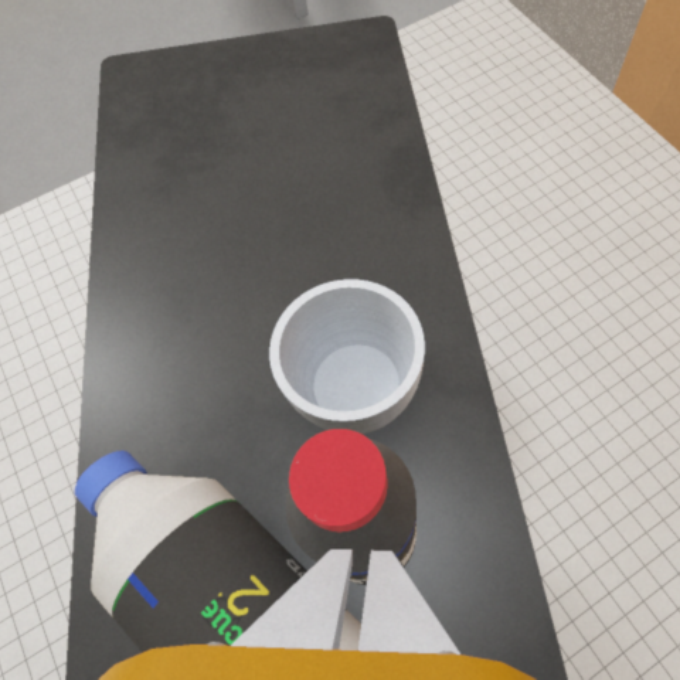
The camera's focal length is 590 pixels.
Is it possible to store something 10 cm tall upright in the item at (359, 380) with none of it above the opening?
No
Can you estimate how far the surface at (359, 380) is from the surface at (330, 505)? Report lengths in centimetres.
16
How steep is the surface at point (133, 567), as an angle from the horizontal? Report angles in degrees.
15
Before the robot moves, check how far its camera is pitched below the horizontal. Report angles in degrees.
64
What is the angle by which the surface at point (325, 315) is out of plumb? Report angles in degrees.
7
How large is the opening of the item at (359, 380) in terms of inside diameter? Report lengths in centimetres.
7
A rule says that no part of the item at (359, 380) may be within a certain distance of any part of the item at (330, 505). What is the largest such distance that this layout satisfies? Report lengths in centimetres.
2
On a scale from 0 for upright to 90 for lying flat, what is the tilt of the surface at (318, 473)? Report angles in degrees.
90
